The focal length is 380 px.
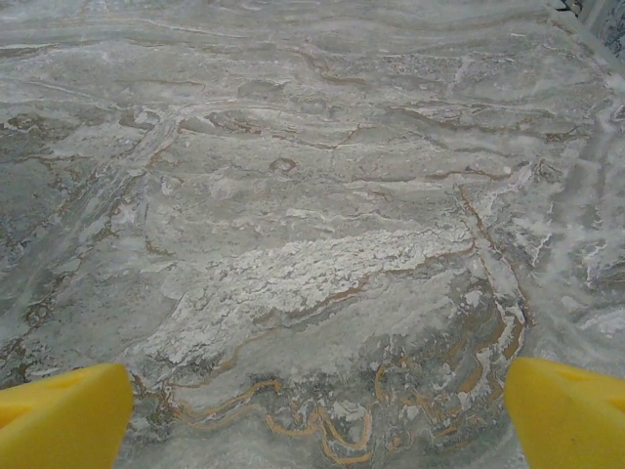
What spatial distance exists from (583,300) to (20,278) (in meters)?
0.25

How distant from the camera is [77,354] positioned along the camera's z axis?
0.15 m

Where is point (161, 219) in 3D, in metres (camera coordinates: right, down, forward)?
(-0.078, -0.008, 0.194)

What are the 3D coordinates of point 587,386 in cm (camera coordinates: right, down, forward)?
(5.3, 3.0, 7.4)

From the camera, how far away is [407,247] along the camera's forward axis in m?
0.18

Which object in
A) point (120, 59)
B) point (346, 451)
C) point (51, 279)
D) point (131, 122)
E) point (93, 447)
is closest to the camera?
point (93, 447)

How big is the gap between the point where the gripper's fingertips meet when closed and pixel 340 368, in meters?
0.06

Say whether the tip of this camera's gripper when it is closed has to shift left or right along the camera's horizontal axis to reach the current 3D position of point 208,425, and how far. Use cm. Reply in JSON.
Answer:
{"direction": "left", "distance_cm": 3.9}

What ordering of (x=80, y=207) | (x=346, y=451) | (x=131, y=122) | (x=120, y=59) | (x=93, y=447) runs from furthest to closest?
(x=120, y=59)
(x=131, y=122)
(x=80, y=207)
(x=346, y=451)
(x=93, y=447)

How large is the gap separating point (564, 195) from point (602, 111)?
86 millimetres

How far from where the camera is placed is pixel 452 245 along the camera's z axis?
0.592 ft

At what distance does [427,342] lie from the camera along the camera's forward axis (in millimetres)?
153

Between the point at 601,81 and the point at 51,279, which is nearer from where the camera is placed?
the point at 51,279

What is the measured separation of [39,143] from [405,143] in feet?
0.73

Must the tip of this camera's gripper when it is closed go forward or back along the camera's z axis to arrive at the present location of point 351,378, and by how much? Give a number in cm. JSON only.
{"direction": "forward", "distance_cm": 5.2}

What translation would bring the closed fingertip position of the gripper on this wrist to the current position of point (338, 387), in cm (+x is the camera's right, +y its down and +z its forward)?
(0.8, 2.2, 5.0)

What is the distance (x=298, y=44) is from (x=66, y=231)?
0.694 feet

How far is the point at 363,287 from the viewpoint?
168 mm

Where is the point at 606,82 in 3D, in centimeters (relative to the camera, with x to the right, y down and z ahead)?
(19.9, -10.3, 25.6)

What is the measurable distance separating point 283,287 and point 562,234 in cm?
13.6

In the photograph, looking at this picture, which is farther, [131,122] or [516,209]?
[131,122]

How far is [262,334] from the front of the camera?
15.7 centimetres

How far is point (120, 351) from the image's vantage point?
0.15 metres

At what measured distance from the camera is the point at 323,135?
9.06 inches

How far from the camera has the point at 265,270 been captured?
0.573 feet

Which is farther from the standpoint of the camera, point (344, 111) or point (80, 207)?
point (344, 111)

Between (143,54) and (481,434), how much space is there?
1.068ft
